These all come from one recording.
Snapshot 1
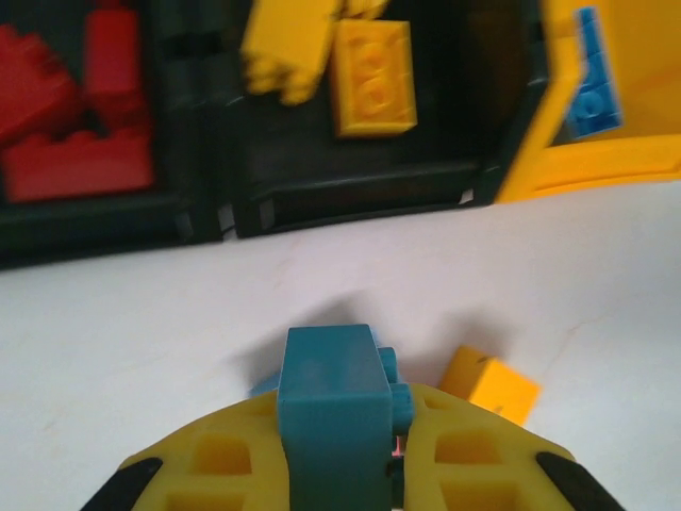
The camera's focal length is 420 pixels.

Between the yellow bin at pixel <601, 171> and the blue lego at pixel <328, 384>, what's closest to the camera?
the blue lego
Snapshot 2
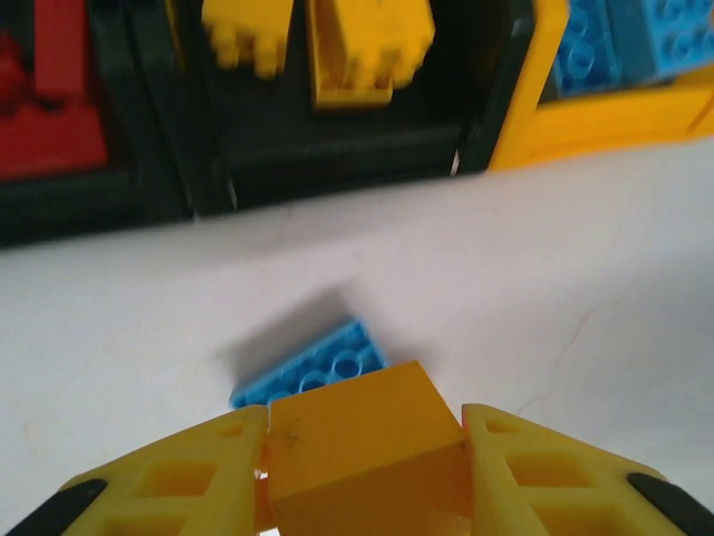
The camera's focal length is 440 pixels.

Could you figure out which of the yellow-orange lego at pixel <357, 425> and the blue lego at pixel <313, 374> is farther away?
the blue lego
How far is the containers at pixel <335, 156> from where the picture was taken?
163 mm
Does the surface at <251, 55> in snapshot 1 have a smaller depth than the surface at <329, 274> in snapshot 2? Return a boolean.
true
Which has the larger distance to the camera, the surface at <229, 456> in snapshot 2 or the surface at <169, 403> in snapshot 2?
the surface at <169, 403> in snapshot 2
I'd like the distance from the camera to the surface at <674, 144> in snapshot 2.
241 mm
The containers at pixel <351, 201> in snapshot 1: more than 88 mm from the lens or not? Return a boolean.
true
